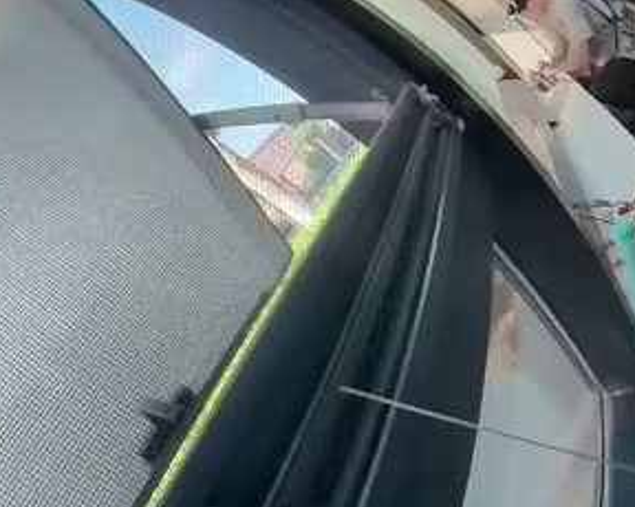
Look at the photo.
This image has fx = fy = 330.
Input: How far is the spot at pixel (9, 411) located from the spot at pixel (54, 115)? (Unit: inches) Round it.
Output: 16 inches.
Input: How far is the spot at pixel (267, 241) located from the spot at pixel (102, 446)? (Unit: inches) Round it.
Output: 17 inches.
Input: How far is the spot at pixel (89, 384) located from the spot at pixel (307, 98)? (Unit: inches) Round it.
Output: 19 inches.
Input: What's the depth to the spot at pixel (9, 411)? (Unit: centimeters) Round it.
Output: 24 centimeters.
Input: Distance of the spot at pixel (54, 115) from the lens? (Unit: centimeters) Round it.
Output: 39 centimeters.
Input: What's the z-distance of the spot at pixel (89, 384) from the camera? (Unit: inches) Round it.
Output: 13 inches.
